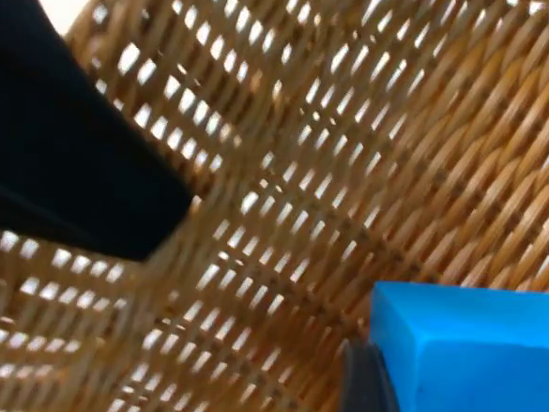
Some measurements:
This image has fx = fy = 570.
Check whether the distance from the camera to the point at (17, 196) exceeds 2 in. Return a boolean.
True
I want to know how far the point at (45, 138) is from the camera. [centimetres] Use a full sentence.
The depth of the point at (45, 138) is 11.2 cm.
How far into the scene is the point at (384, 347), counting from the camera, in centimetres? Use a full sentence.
Along the camera's viewing axis, the point at (384, 347) is 10.9 cm out.
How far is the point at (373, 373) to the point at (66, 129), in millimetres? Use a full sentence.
From the point at (373, 373) to the point at (66, 129) it is 74 mm.
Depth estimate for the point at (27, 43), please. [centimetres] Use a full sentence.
Relative to the camera, the point at (27, 43) sits at a depth of 10.3 cm.
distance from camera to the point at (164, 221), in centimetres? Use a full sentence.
The point at (164, 221) sits 13.5 cm from the camera.
